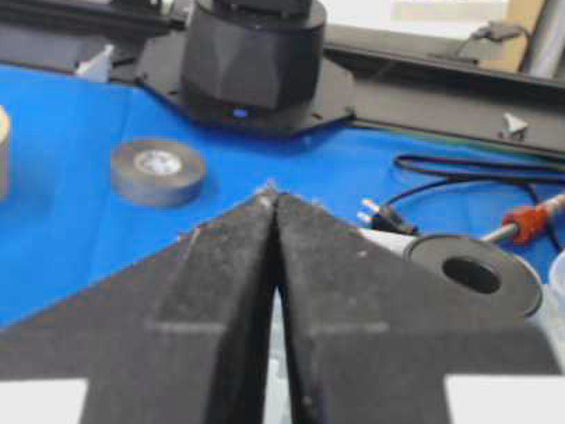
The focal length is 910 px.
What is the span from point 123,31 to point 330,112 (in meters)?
0.277

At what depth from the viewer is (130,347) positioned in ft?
0.286

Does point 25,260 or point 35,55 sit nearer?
point 25,260

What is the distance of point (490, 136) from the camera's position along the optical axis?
0.844m

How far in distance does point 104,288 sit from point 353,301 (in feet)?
0.094

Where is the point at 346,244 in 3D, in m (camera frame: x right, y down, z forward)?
(0.009, 0.004, 0.122)

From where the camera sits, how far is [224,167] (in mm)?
746

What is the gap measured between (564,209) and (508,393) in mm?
675

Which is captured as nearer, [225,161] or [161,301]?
[161,301]

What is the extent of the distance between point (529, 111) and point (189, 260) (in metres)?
0.830

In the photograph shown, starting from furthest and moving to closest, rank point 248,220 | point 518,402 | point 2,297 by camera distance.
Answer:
point 2,297 > point 248,220 > point 518,402

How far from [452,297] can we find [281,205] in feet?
0.166

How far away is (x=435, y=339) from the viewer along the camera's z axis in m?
0.089

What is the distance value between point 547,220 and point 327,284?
63.2 centimetres

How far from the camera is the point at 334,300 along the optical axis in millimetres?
101

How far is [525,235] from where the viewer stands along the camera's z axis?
0.686m

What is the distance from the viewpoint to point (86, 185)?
0.699 m

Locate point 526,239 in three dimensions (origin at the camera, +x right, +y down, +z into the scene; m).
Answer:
(0.185, 0.021, 0.689)

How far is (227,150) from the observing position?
30.32 inches

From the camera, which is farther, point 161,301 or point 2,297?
point 2,297

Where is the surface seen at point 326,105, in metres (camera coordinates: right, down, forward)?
(0.041, -0.098, 0.834)

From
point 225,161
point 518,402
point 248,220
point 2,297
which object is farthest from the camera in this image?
point 225,161

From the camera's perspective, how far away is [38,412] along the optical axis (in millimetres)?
79
